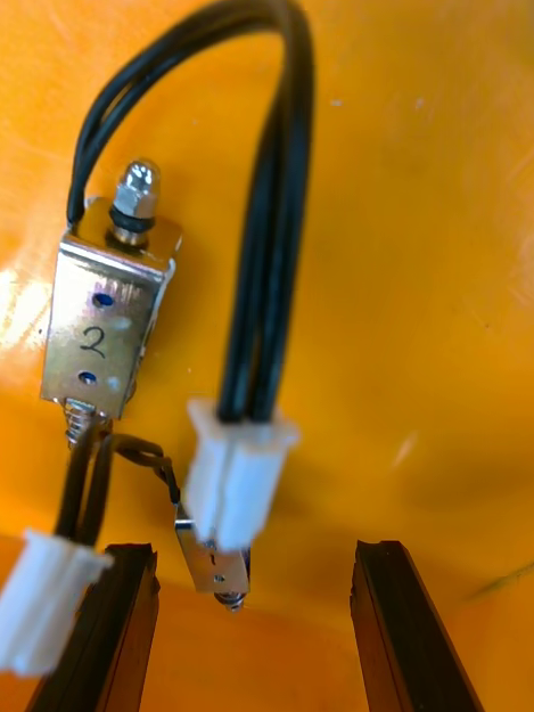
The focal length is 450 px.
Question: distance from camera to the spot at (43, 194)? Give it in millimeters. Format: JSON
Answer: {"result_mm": 65}

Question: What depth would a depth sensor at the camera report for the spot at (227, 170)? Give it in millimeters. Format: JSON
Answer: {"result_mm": 63}

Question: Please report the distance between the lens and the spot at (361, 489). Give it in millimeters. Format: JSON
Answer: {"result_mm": 109}

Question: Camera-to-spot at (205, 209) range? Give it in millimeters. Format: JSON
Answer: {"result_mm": 66}

